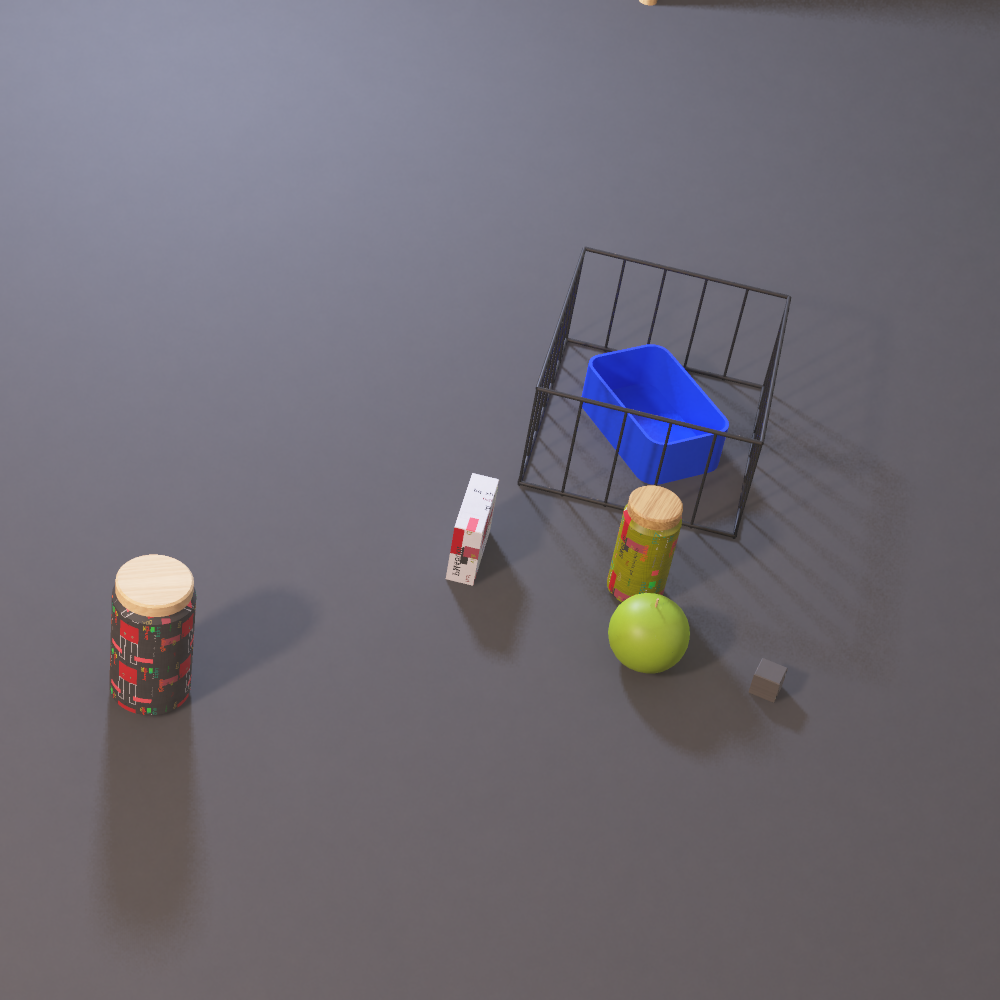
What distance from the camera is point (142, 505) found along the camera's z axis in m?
2.219

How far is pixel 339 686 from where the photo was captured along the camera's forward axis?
2064 mm

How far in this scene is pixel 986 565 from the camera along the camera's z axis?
7.669 ft

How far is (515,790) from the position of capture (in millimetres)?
1996

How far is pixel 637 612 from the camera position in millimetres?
2097

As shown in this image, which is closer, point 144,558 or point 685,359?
point 144,558

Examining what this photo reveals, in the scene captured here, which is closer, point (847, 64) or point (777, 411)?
point (777, 411)

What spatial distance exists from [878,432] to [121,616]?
992mm

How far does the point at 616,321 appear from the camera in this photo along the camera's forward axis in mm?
2585

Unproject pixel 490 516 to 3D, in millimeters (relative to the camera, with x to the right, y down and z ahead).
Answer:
(-10, 17, 2213)

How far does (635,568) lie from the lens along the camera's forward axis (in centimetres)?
216.7

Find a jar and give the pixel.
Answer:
(645, 543)

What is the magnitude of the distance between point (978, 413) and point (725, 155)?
585mm

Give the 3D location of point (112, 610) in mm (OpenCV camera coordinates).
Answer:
(-356, 101, 1938)

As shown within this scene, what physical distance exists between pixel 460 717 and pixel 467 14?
1404mm

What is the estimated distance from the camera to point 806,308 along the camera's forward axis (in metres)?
2.663

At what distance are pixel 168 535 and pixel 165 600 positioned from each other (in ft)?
0.940

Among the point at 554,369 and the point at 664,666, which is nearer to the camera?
the point at 664,666

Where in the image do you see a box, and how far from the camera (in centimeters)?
(472, 529), 215.0 centimeters
